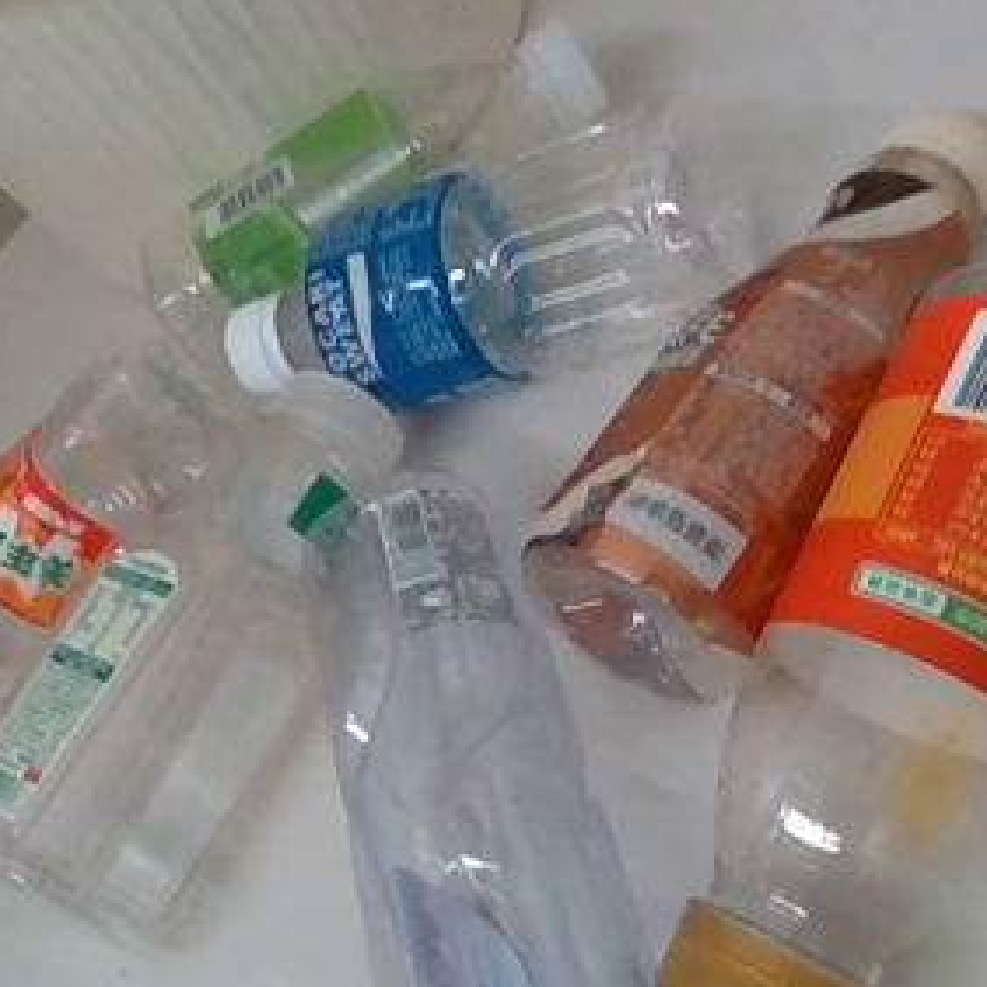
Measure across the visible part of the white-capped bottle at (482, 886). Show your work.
Actual size ~ 5.4 cm
Edge pixels: (365, 913), (618, 856)
Apparent size = sqrt((618 - 365)**2 + (913 - 856)**2) = 259 px
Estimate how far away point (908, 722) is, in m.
0.26
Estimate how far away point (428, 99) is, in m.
0.44
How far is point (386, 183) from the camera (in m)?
0.42
